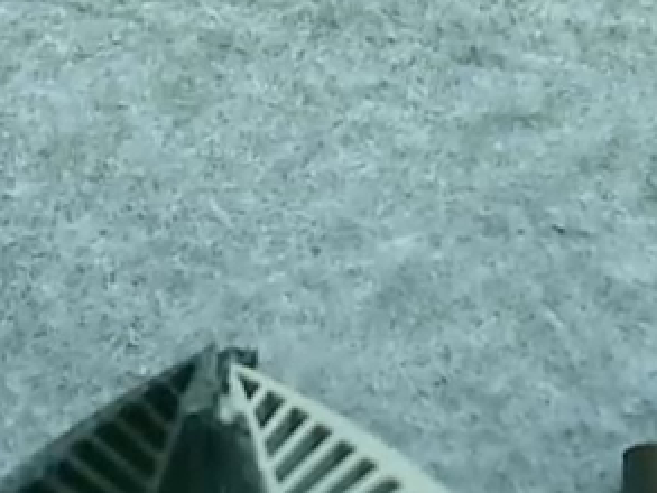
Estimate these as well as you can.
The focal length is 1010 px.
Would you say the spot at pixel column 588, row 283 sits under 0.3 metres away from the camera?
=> yep
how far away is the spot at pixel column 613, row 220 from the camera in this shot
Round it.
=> About 0.19 metres from the camera.
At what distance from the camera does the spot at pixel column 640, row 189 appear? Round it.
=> Around 0.19 metres.
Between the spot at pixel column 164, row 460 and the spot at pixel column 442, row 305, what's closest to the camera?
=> Going with the spot at pixel column 164, row 460.
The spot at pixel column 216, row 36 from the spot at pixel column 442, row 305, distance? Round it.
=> About 0.08 metres apart.
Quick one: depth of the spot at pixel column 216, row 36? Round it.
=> The camera is 0.21 metres from the spot at pixel column 216, row 36.
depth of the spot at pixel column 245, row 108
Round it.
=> 0.20 metres, roughly.
